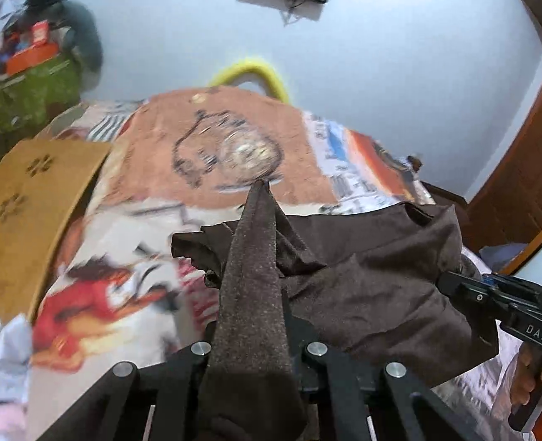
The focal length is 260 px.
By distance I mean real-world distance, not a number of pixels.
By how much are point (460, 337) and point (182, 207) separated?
404 mm

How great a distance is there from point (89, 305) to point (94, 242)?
118 mm

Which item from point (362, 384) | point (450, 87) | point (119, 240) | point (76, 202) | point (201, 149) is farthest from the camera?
point (450, 87)

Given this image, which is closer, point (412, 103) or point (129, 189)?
point (129, 189)

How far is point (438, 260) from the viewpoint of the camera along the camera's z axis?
0.546ft

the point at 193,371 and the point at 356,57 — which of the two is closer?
the point at 193,371

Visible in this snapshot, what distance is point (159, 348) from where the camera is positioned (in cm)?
20.1

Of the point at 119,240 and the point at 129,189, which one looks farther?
the point at 129,189

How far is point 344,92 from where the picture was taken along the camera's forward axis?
1288 mm

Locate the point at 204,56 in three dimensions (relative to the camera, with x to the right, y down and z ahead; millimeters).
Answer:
(-329, -846, 1077)

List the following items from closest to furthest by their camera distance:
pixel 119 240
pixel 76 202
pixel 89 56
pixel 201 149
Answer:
pixel 119 240, pixel 76 202, pixel 201 149, pixel 89 56

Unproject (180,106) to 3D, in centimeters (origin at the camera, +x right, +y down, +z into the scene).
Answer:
(-20.1, -26.1, 51.1)

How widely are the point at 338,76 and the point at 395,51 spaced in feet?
1.291

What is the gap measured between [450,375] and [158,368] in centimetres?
17.4

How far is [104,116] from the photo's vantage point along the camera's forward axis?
613 mm

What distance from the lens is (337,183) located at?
48.0cm

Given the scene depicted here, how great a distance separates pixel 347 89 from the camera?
50.14 inches

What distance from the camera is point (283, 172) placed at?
1.567 ft

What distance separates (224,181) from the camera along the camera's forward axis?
464 millimetres

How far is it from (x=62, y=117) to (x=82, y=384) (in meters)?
0.837

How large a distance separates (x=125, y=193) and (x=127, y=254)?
0.115 meters

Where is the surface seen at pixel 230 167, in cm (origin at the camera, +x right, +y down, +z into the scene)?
(-7.8, -10.2, 48.1)

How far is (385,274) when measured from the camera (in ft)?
0.514
